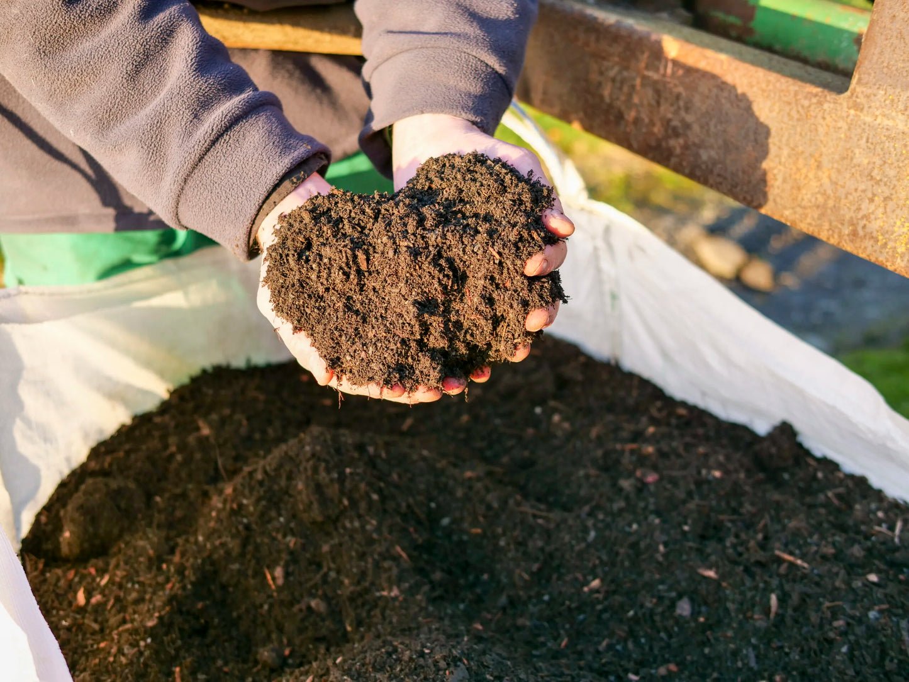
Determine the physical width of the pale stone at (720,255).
1.8 inches
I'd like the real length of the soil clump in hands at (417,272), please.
6.6 inches
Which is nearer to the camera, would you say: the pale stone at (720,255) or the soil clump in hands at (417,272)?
The soil clump in hands
